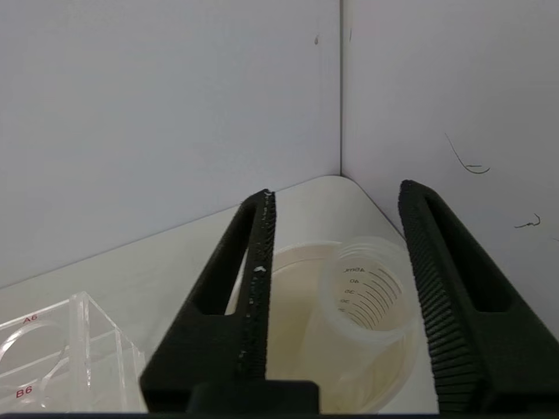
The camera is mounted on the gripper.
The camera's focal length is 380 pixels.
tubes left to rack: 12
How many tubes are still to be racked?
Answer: There are 12 tubes left to rack.
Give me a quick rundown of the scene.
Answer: Two ridged gripper fingers are reaching down on either side of a translucent tube with graduation marks, which sits over a round cream-coloured dish or disc. A clear plastic rack with red lettering is at the lower left. The surface is pale and there are plain whitish walls behind, with a few dark marks on the right one.
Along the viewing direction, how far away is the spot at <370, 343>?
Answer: approximately 0.140 m
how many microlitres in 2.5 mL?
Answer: 2500 microlitres
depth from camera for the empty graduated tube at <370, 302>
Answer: approximately 0.157 m
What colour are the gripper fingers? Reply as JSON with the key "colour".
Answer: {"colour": "black"}
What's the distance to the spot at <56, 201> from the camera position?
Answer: approximately 0.267 m
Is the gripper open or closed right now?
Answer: open
